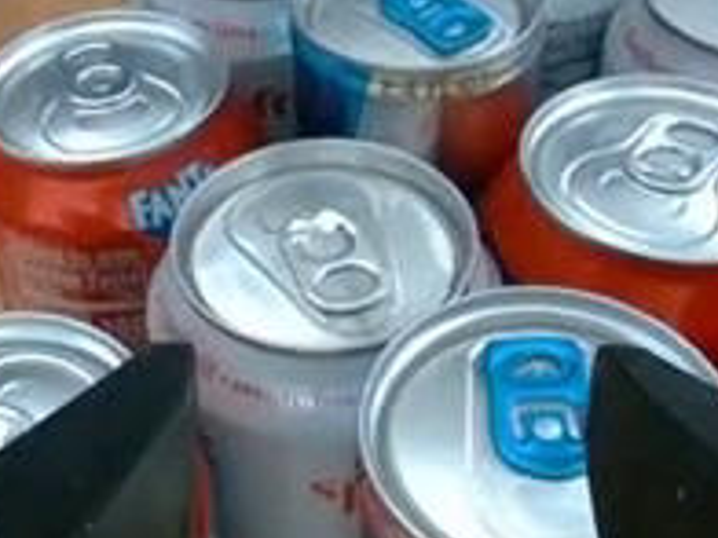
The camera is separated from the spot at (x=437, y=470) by 6.5 inches.
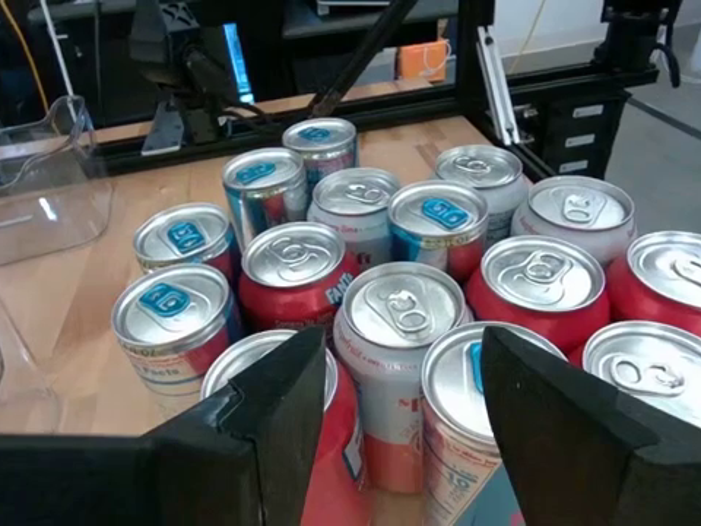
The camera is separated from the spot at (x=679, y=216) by 73.0 inches.
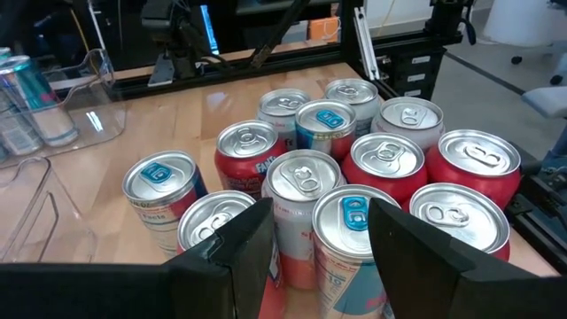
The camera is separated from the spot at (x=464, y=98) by 75.2 inches.
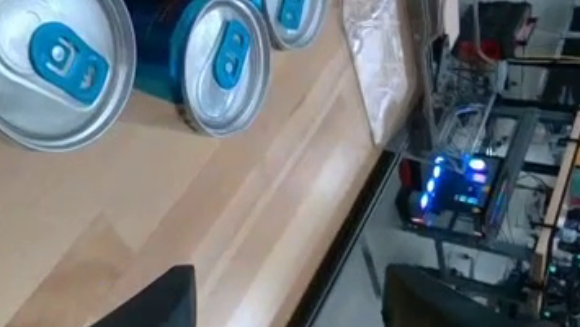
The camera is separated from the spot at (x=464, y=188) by 120.3 inches.
